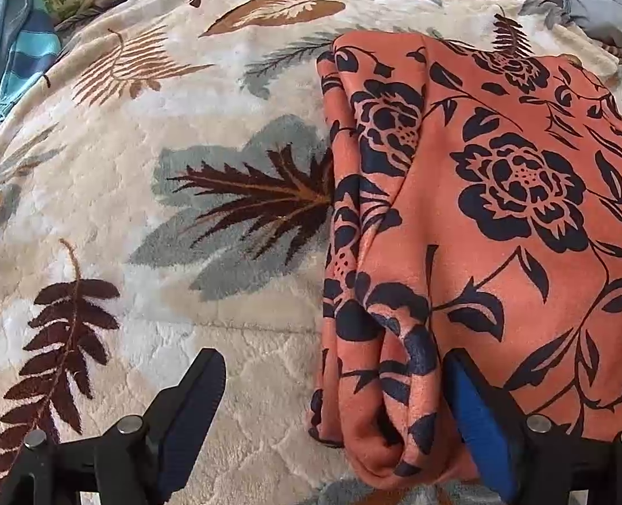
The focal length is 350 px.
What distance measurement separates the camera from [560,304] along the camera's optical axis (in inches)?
4.36

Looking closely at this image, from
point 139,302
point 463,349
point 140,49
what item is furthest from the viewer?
point 140,49

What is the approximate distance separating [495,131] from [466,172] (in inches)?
1.59

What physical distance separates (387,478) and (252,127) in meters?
0.22

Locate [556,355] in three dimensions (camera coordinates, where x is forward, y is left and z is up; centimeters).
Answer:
(10.4, -9.1, -3.8)

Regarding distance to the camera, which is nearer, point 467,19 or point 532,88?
point 532,88

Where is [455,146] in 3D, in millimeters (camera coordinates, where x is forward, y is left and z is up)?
(145, -65, 48)

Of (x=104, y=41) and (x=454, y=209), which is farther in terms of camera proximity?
(x=104, y=41)

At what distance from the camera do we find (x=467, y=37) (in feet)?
1.03

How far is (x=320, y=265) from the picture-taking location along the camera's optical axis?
176 mm

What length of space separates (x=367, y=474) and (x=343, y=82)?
0.569 ft

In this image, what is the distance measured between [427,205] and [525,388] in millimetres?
78

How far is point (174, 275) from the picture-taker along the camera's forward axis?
0.563 feet

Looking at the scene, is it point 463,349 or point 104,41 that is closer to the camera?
point 463,349

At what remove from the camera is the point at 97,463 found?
56 mm

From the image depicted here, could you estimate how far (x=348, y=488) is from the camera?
0.392ft

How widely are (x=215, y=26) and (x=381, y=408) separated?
0.40 m

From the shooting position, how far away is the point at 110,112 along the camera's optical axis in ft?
0.81

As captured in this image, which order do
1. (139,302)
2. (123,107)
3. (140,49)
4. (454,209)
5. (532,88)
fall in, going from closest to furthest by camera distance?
(454,209) < (139,302) < (532,88) < (123,107) < (140,49)

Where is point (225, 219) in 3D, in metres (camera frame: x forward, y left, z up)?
(0.192, 0.047, 0.018)

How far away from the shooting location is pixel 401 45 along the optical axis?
18.3cm

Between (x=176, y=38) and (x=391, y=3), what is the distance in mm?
263

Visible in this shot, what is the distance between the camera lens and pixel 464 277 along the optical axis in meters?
0.12
